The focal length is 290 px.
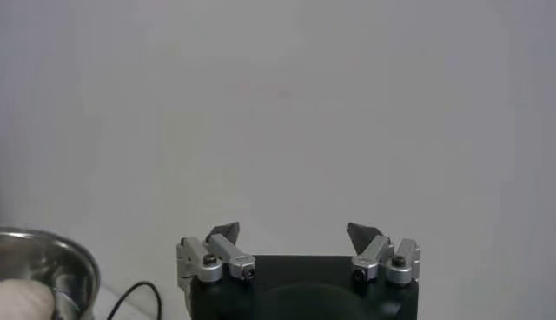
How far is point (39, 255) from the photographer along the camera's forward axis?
35.3cm

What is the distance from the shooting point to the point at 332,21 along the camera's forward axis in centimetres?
37.2

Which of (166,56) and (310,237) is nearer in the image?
(310,237)

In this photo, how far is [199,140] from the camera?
478mm

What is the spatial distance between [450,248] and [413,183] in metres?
0.084

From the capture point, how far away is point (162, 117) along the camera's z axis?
1.663 feet

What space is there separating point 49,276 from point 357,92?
0.443 metres

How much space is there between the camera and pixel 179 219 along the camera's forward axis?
51.1 cm

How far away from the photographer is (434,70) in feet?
1.075

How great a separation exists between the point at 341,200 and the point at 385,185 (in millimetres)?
59

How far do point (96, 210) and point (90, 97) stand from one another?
9.36 inches

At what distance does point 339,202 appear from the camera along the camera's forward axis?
0.381m

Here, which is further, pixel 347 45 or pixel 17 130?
pixel 17 130

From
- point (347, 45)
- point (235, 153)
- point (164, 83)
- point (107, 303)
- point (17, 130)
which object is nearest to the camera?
point (347, 45)

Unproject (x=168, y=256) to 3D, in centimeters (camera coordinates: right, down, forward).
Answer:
(-21.1, 17.8, 52.8)

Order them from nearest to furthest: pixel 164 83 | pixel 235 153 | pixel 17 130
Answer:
pixel 235 153, pixel 164 83, pixel 17 130

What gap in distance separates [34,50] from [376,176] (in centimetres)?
79.9

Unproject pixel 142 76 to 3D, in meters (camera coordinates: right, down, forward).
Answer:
(-0.254, -0.155, 0.520)

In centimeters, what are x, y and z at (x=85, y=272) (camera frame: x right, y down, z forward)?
(-22.8, 12.9, 32.8)

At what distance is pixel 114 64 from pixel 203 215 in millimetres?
345

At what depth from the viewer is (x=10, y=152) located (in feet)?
2.368

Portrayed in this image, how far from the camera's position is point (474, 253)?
0.319 metres

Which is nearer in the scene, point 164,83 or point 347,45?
point 347,45
